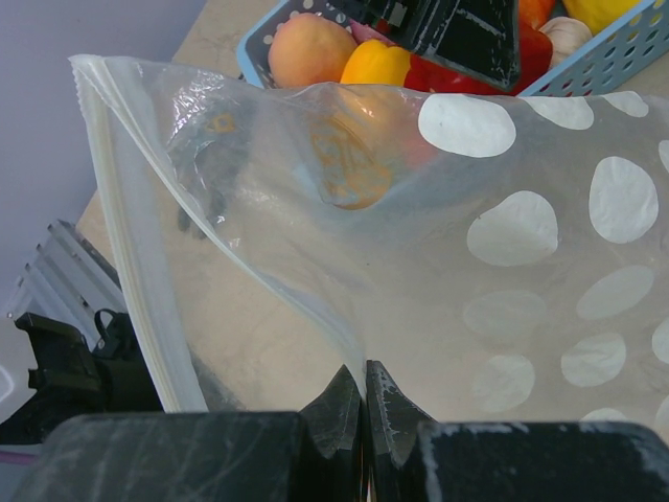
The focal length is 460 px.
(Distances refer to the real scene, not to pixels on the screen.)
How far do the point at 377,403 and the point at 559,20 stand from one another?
1.017ft

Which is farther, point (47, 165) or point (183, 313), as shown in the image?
point (47, 165)

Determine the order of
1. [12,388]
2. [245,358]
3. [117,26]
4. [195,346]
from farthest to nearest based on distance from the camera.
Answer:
1. [117,26]
2. [195,346]
3. [245,358]
4. [12,388]

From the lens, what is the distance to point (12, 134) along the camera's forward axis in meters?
0.531

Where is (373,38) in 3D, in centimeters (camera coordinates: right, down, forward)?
(3.1, -16.4, 34.9)

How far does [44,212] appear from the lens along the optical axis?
1.961 feet

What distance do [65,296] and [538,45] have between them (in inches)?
22.35

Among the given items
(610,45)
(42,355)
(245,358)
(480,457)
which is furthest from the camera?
(245,358)

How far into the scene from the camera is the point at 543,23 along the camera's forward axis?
31.3 centimetres

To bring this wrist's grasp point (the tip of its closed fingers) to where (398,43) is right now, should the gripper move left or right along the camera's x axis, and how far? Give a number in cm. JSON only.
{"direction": "right", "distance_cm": 2.2}

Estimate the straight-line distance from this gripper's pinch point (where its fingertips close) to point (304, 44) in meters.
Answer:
0.293

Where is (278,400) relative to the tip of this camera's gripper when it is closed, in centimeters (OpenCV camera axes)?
(-5.7, 8.9, 24.4)

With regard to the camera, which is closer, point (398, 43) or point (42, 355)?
point (398, 43)

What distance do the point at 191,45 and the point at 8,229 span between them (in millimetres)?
316

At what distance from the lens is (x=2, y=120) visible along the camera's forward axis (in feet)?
1.703

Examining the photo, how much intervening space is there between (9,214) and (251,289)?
0.350 meters

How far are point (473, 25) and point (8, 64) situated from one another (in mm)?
501

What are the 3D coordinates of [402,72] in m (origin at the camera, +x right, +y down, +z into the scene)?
(0.049, -0.127, 0.322)

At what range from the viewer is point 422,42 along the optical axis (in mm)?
207

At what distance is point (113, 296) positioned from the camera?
1.724 ft

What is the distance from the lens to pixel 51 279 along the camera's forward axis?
0.588 m

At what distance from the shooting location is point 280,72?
37.1 cm

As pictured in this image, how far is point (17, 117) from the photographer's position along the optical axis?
0.526 m

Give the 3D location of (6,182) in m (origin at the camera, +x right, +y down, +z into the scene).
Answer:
(-0.377, -0.079, 0.551)

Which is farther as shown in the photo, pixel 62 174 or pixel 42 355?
pixel 62 174

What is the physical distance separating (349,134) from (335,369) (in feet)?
0.827

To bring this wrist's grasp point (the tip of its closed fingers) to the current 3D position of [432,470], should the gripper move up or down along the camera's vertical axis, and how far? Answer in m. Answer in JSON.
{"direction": "up", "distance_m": 0.022}
